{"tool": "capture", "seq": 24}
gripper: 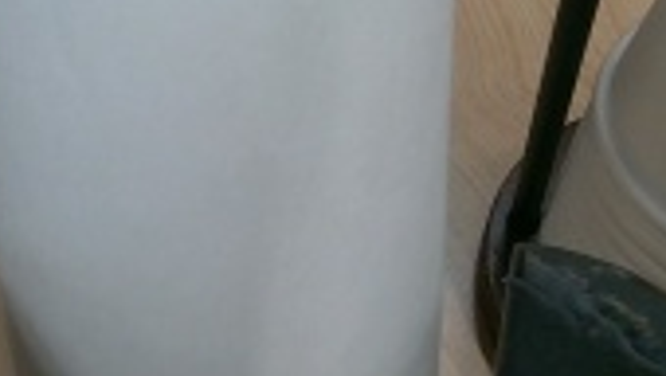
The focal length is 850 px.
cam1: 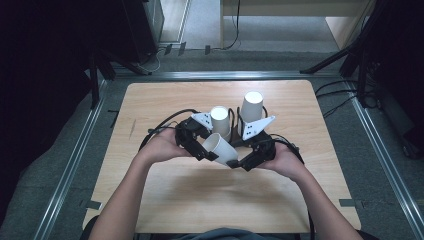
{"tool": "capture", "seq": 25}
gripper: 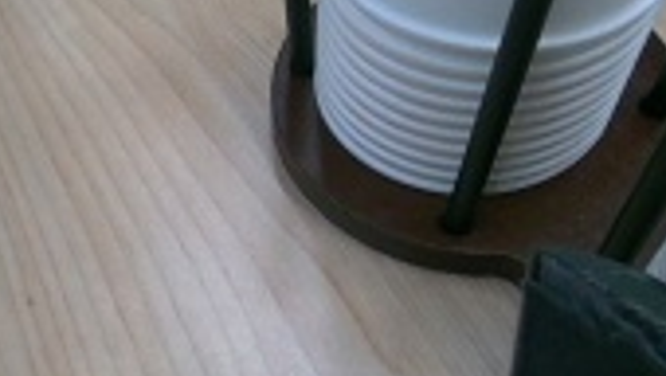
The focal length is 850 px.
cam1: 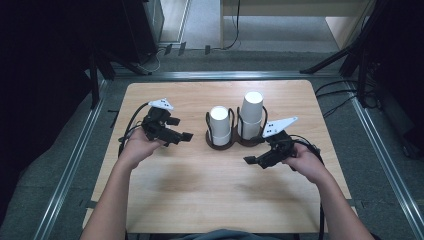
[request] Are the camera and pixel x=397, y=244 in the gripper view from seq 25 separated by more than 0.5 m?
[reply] No.
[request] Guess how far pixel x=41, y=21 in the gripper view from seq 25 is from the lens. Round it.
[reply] 0.27 m.
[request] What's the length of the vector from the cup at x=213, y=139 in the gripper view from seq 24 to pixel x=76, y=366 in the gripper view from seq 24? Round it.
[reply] 0.03 m.
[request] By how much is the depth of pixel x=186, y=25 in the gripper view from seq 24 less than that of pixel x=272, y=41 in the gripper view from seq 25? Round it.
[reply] 0.18 m.
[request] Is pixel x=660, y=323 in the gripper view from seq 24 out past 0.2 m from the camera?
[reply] No.
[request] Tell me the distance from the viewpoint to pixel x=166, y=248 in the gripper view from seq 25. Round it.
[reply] 0.22 m.
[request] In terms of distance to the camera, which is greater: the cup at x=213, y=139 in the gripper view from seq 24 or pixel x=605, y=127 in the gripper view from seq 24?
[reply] Pixel x=605, y=127 in the gripper view from seq 24.
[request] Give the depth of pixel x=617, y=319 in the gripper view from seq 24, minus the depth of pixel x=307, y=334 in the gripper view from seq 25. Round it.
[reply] -0.12 m.
